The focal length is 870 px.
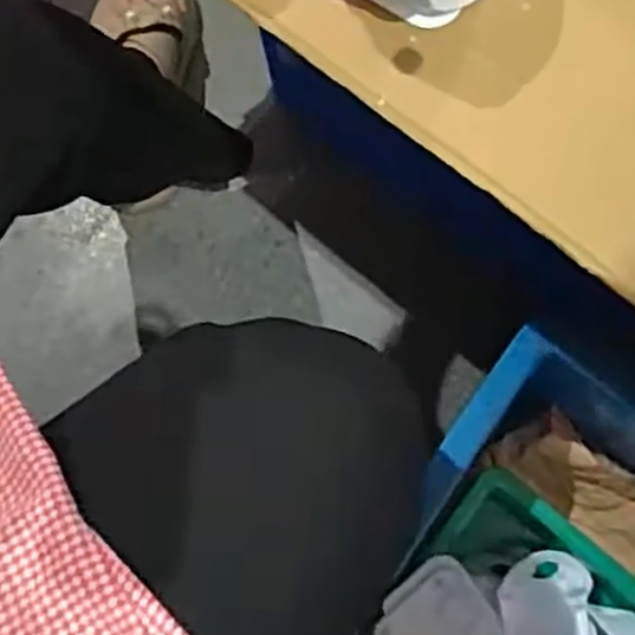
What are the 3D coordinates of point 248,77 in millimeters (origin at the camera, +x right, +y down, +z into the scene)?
(-71, -249, 878)

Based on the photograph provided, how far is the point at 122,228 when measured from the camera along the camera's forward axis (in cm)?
85.7

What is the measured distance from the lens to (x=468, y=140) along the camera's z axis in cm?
44.4

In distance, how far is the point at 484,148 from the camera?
1.450 feet

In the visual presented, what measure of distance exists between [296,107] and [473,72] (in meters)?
0.43

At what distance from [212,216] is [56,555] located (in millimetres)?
542

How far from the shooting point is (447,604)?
0.67m

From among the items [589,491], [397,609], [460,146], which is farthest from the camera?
[589,491]

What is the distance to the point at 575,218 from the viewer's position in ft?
1.41

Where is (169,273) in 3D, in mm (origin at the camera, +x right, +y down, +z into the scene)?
(-140, -46, 850)

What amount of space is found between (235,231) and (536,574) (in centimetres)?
40.1

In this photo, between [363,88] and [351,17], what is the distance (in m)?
0.04

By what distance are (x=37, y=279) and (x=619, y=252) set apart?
60.0 cm

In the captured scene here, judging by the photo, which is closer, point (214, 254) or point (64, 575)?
point (64, 575)

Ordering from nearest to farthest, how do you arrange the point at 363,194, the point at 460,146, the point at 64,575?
the point at 64,575, the point at 460,146, the point at 363,194

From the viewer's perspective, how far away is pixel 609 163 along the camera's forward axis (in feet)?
1.41

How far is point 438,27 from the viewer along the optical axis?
458 millimetres

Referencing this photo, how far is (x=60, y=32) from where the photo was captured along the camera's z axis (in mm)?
485

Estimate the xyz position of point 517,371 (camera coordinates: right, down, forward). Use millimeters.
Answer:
(128, 32, 567)

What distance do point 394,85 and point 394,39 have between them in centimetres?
2.8

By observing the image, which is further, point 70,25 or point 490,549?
point 490,549

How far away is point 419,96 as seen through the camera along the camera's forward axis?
45.2 centimetres

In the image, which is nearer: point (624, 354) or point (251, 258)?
point (624, 354)
